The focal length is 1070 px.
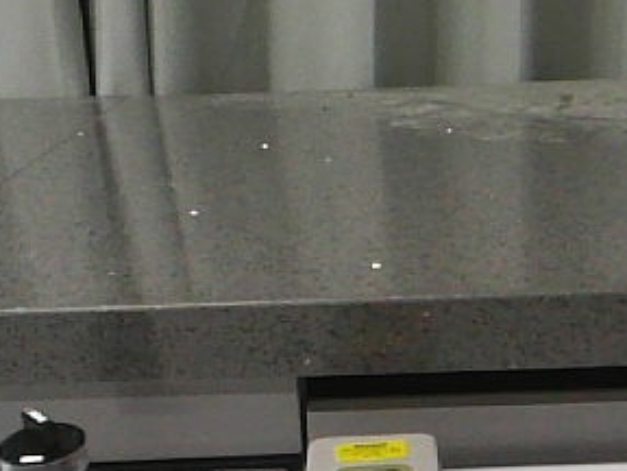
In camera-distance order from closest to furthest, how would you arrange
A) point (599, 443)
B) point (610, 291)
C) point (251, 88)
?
1. point (610, 291)
2. point (599, 443)
3. point (251, 88)

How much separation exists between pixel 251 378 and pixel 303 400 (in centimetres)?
3.5

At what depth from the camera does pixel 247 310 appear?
0.515 metres

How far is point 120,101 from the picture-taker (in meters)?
1.095

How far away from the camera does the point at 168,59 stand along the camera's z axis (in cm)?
110.4

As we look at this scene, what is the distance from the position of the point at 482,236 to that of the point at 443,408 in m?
0.114

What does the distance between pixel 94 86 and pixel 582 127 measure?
51.5 centimetres

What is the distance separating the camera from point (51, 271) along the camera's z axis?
22.90 inches

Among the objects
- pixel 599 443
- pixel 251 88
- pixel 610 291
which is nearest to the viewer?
pixel 610 291

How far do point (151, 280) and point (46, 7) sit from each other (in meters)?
0.606

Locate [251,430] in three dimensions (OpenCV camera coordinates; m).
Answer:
(-0.032, 0.100, 0.548)

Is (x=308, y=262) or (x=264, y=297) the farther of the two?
(x=308, y=262)

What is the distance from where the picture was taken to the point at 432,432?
0.542 metres

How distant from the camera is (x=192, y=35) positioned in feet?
3.640

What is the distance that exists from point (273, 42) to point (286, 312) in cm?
68.0

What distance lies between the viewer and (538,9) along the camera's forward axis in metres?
1.098

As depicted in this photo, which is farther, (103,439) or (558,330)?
(103,439)

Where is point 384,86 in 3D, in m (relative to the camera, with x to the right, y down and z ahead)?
(0.075, -0.156, 1.131)

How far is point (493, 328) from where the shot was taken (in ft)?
1.674

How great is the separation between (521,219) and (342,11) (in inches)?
20.83

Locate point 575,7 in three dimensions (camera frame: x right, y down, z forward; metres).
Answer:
(0.273, -0.236, 1.115)

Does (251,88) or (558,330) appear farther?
(251,88)

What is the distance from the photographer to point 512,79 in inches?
43.95
